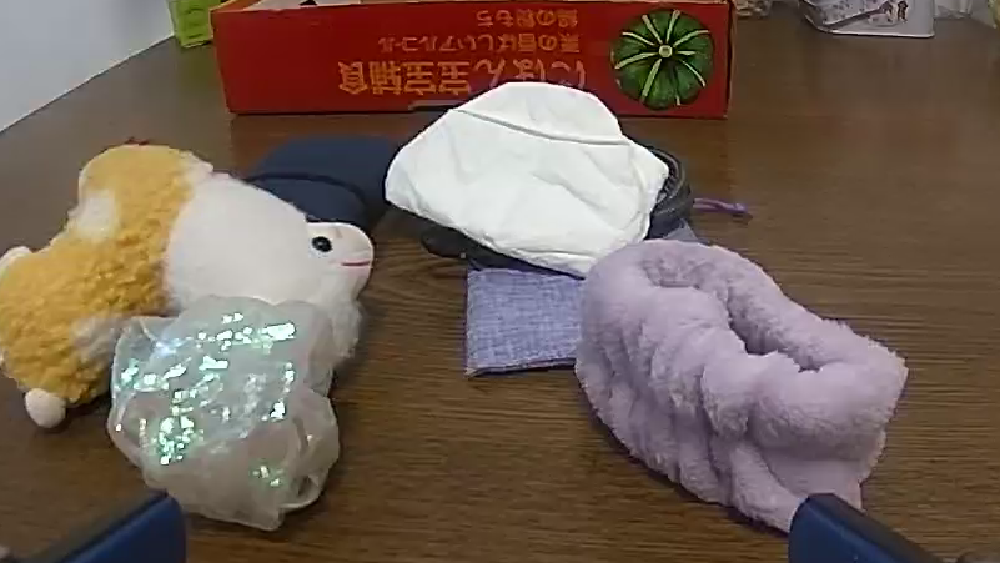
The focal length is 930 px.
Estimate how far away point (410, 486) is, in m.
0.262
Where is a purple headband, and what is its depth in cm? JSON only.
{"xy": [723, 365], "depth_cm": 21.5}
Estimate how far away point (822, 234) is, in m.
0.386
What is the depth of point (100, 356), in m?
0.293
